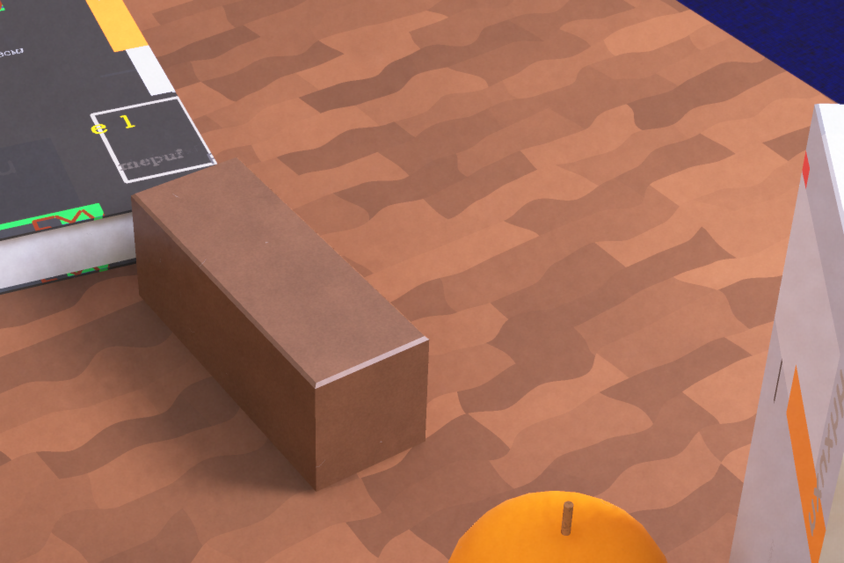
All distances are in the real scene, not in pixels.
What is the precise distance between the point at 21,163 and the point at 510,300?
0.588ft

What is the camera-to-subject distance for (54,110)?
699 mm

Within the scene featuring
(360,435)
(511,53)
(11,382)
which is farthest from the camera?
(511,53)

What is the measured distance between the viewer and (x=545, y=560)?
0.485m

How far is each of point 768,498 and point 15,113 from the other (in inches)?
13.61

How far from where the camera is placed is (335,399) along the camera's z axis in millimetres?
563

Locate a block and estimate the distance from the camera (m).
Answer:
(281, 321), 0.577 m

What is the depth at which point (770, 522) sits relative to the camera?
0.466 meters

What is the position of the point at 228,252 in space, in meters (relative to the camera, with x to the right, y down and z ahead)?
(-0.061, -0.009, 0.602)

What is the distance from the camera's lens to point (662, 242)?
686 mm

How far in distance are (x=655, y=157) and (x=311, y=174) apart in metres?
0.131

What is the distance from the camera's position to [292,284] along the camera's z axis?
590 millimetres

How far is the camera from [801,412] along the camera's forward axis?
43.3 centimetres

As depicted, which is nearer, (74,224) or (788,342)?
(788,342)

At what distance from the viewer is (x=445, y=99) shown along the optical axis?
754 mm

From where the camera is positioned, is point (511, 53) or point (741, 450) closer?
point (741, 450)

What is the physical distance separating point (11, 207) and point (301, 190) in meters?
0.110

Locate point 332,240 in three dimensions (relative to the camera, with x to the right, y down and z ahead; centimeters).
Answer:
(-3.2, -1.5, 68.1)
